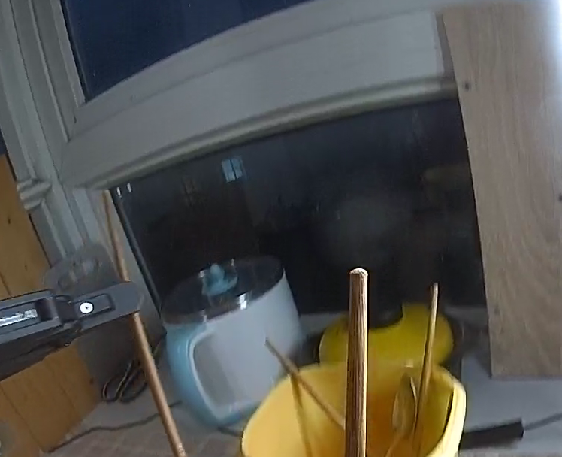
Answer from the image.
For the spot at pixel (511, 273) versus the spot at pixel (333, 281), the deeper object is the spot at pixel (333, 281).
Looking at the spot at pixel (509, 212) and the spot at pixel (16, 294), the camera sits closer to the spot at pixel (509, 212).
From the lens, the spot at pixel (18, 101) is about 71.2 cm away.
